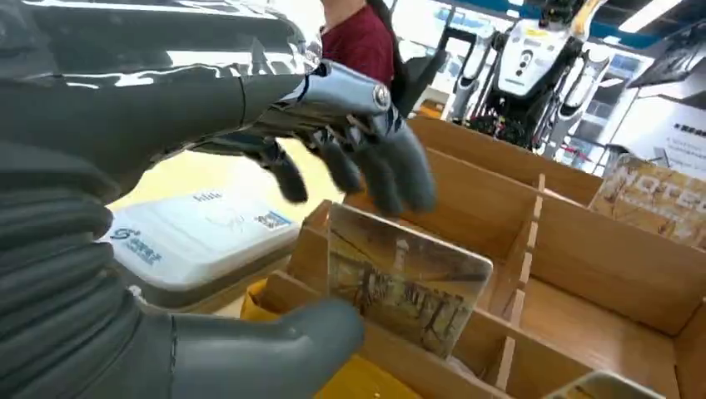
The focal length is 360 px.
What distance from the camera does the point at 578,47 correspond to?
117.7 cm

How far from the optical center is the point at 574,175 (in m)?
0.229

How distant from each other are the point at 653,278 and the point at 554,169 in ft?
0.269

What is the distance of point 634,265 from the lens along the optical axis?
0.196 metres

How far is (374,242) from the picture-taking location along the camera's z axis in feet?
0.380

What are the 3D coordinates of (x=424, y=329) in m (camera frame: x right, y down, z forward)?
(0.023, 0.045, 0.126)

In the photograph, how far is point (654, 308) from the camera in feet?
0.646

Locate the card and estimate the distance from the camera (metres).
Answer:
(404, 278), 0.118 metres

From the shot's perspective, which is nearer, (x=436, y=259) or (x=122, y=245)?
(x=436, y=259)

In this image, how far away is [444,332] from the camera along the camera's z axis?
123 mm

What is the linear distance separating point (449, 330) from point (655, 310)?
0.156 metres

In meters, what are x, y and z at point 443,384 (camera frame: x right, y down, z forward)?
(0.029, 0.063, 0.122)

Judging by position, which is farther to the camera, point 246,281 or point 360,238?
point 246,281

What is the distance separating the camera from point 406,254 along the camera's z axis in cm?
11.2

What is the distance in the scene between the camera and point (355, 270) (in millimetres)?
127

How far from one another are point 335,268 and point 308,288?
0.67 inches

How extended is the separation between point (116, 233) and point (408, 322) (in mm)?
177

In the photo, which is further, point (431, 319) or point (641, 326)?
point (641, 326)
